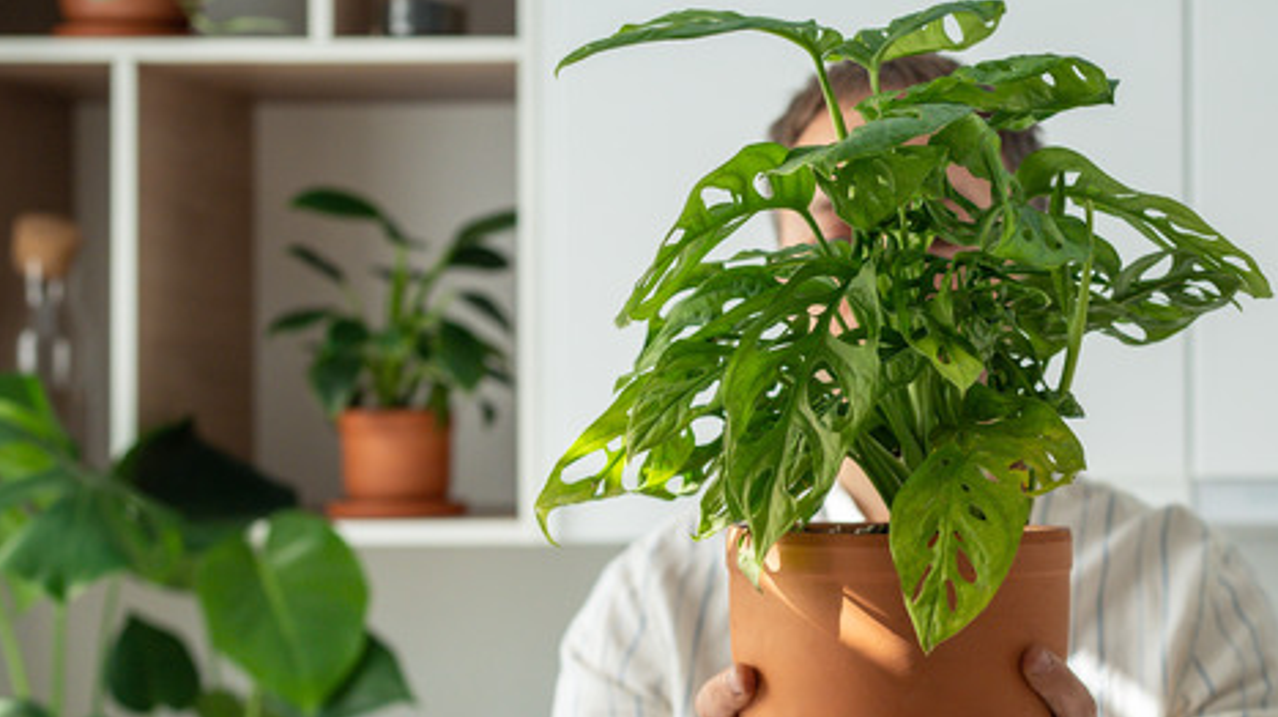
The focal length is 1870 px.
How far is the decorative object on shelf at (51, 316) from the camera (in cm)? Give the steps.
Opposite edges: (69, 219), (72, 439)
Real size: about 22.7 cm
Size in the image = sqrt((72 - 69)^2 + (439 - 219)^2) = 220 px
Depth = focal length * real size / size in the image = 1870 * 22.7 / 220 = 192.9 cm
